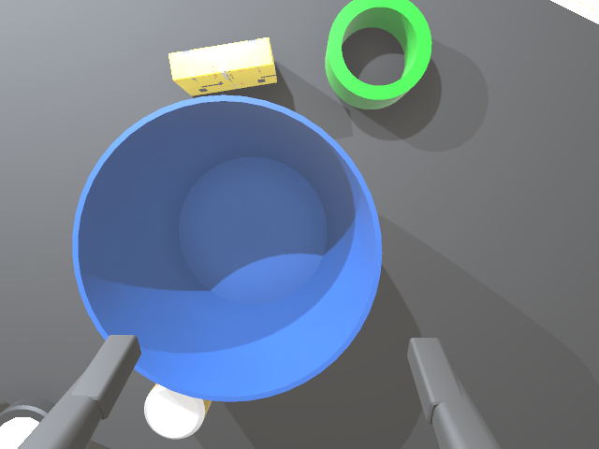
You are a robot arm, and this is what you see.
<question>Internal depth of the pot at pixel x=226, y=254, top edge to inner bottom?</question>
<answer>Approximately 15.1 cm</answer>
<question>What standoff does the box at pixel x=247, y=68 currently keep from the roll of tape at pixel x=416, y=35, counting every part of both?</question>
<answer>Approximately 5.6 cm</answer>
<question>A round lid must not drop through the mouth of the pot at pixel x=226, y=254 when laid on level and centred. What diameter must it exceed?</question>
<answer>Approximately 22.8 cm</answer>
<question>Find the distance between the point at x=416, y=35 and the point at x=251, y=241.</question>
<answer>Approximately 27.8 cm</answer>
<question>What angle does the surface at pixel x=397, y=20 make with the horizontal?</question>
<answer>Approximately 90°</answer>
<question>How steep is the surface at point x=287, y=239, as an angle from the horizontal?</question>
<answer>Approximately 0°</answer>
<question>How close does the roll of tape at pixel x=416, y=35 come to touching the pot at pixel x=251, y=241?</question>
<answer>Approximately 7.5 cm</answer>
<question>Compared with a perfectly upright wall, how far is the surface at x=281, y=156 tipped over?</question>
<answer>Approximately 19°</answer>
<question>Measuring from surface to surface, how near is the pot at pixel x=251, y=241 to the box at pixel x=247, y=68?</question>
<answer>Approximately 5.4 cm</answer>
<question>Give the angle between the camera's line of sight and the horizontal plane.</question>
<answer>Approximately 85°</answer>
